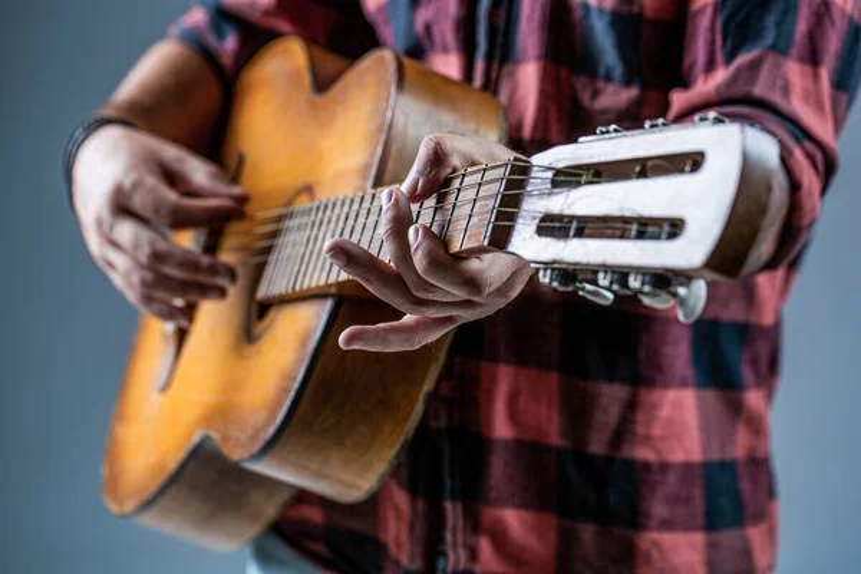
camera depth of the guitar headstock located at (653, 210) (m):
0.557
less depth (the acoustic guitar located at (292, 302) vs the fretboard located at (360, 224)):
fretboard
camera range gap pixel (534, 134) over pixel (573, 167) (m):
0.325
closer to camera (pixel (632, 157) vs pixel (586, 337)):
pixel (632, 157)
